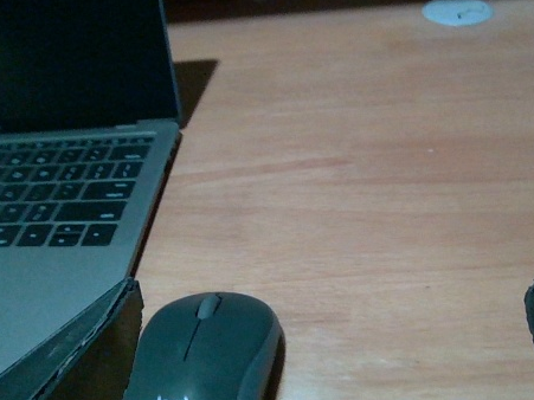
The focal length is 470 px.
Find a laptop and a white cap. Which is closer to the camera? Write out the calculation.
Laptop: pixel (19, 139), depth ≈ 35.8 cm
White cap: pixel (457, 12), depth ≈ 48.7 cm
Comparison: 35.8 < 48.7
Closer: laptop
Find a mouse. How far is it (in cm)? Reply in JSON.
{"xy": [195, 385], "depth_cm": 16.5}
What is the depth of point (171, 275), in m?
0.255
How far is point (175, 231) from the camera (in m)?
0.281
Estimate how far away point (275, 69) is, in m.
0.428
